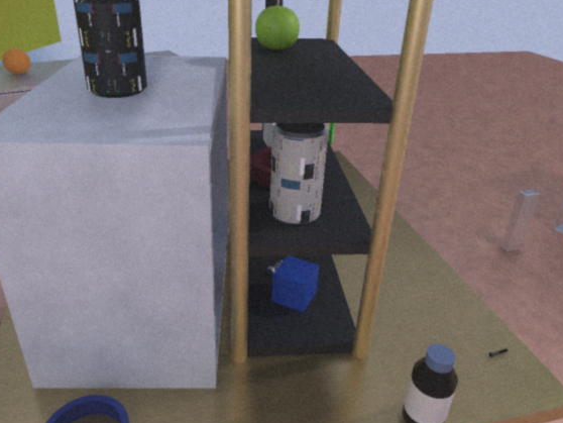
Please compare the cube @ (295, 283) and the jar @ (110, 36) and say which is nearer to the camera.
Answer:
the jar
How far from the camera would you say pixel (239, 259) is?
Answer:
about 21.8 inches
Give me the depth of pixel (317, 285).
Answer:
about 30.1 inches
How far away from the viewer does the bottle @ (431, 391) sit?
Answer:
about 20.9 inches
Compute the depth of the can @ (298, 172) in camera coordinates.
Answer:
about 22.2 inches
